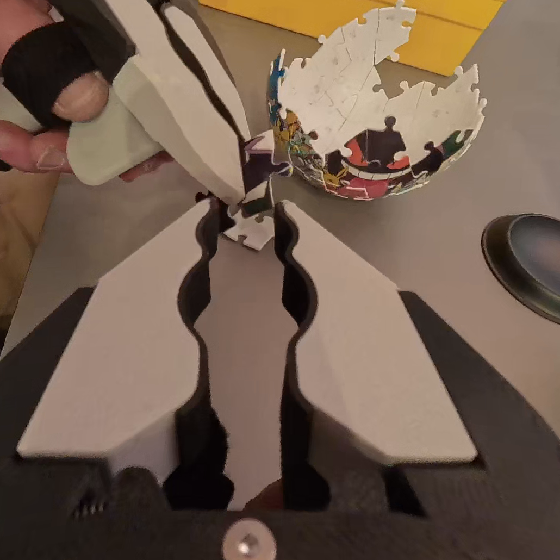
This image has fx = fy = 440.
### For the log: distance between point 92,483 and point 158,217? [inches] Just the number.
8.4

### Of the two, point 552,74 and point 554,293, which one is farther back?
point 552,74

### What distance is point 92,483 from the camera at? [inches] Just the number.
2.4

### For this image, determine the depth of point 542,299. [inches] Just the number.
10.9

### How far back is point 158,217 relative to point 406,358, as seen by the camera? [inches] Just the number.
6.9

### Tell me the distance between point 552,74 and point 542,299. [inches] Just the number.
13.7

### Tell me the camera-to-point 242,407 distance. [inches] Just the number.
8.1

